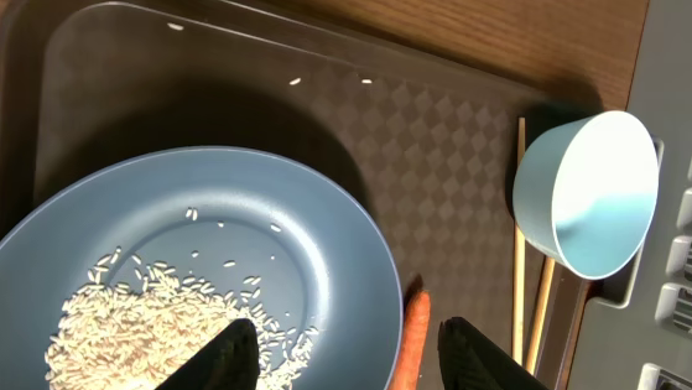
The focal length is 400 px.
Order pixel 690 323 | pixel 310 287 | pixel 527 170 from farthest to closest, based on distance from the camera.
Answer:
pixel 690 323, pixel 527 170, pixel 310 287

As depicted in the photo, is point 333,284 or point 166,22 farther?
point 333,284

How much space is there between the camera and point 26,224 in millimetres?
155

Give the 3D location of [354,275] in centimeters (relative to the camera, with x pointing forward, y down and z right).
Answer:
(24.0, 4.8, 0.5)

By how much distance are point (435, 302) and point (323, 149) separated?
0.480 feet

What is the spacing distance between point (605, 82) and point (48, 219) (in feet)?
1.318

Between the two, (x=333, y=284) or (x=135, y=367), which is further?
(x=333, y=284)

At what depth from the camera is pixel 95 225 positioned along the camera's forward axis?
191mm

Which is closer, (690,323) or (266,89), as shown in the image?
(266,89)

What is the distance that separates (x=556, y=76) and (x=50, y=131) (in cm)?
33.9

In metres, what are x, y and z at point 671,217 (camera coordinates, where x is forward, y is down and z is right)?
(0.318, 0.018, 0.263)

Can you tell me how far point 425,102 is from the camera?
0.890 ft

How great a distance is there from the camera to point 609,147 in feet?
1.020

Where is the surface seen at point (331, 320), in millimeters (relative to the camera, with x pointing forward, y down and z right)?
(257, 80, -9)

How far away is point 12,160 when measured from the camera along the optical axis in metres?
0.185

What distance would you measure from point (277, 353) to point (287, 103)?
153 millimetres

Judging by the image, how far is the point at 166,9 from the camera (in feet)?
0.659

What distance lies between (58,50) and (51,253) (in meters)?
0.094

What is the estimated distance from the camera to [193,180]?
20.2cm

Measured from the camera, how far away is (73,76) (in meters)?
0.191

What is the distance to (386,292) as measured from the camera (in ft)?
0.755

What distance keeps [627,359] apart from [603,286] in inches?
2.47

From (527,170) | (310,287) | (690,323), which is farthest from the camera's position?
(690,323)
